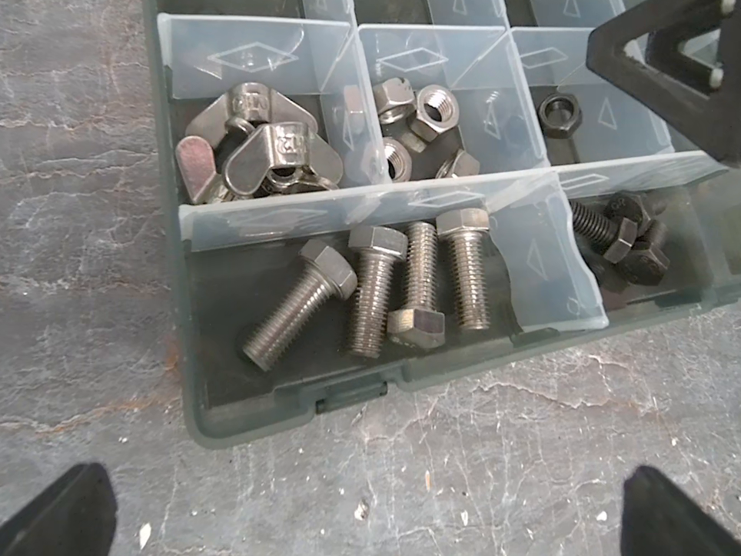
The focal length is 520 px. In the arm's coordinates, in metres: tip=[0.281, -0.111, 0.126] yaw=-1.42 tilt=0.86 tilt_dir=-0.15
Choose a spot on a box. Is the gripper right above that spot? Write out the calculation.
Box: at (251, 425)
Going straight down, the gripper lands at: (254, 450)
Error right in the image: about -0.009 m
Error up in the image: about 0.010 m
Image right, in the arm's axes = (cos(yaw), sin(yaw)) = (cos(-1.42), sin(-1.42)) = (0.150, -0.989)
Image up, in the arm's axes = (-sin(yaw), cos(yaw)) = (0.989, 0.150)
Move = error right * image right + error up * image up = -0.009 * (0.150, -0.989) + 0.010 * (0.989, 0.150) = (0.009, 0.010) m
Target = tip + move = (0.281, -0.111) + (0.009, 0.010) = (0.290, -0.101) m
Distance to move = sqrt(0.009^2 + 0.010^2) = 0.013 m
Lined up (within 0.02 m)? 0.013 < 0.02, so yes
